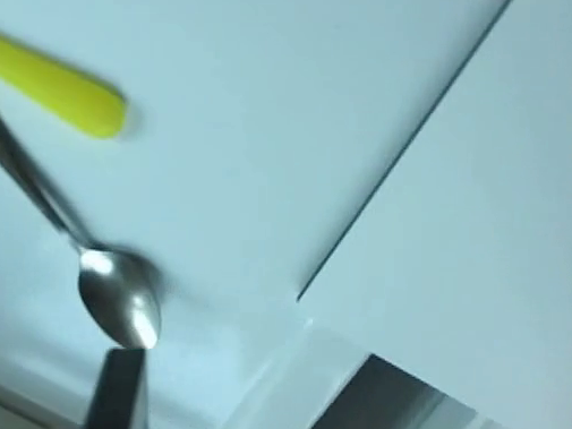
Input: What's the range from the camera to the surface at (546,177) in m?
Output: 0.400 m
Input: How far off is the surface at (50,121) from whoever took this picture in m?
Output: 0.380 m
Input: Measure the straight-line distance from the surface at (318,259) to the surface at (323,293). [m]
Output: 0.017 m
Input: Compute the depth of the surface at (318,259) in camera coordinates. [m]
Output: 0.413 m
Input: For this image, determine the depth of the surface at (247,273). [m]
Output: 0.413 m
